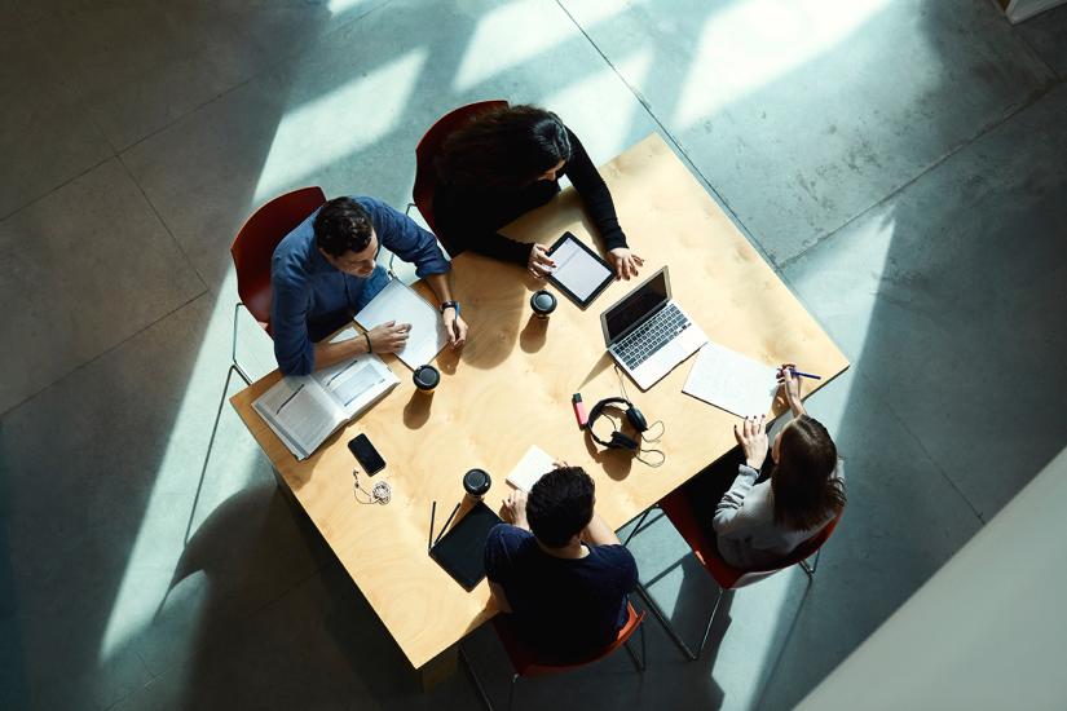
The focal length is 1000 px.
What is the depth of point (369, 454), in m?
3.111
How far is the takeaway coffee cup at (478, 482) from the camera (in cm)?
305.7
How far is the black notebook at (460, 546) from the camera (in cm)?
301.2
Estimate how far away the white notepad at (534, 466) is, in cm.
312.3
